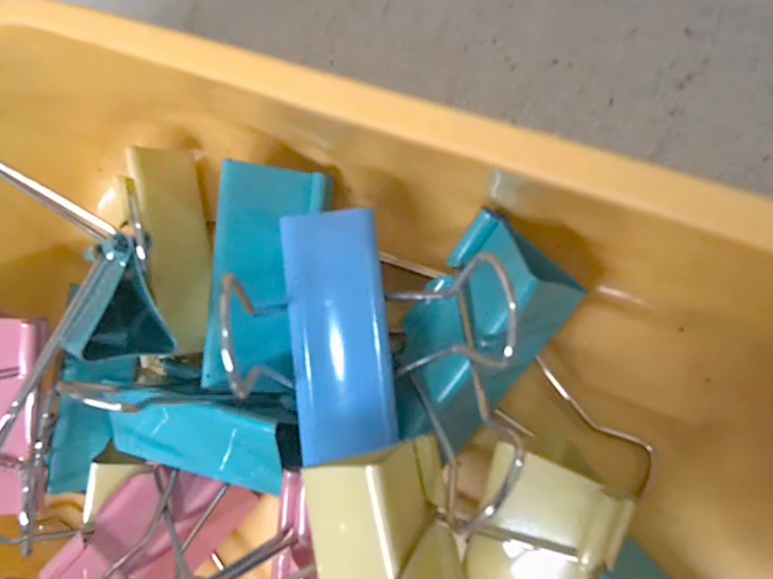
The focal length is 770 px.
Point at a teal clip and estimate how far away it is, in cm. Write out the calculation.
Pixel: (259, 192)
Edge pixels: (248, 378), (278, 169)
Size in pixels = sqrt((278 - 248)**2 + (378 - 169)**2) = 211 px
Actual size ~ 4.6 cm
Depth = focal length * actual size / size in pixels = 770 * 4.6 / 211 = 16.8 cm
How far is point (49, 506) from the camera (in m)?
0.21
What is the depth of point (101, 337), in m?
0.18
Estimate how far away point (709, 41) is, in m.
0.15
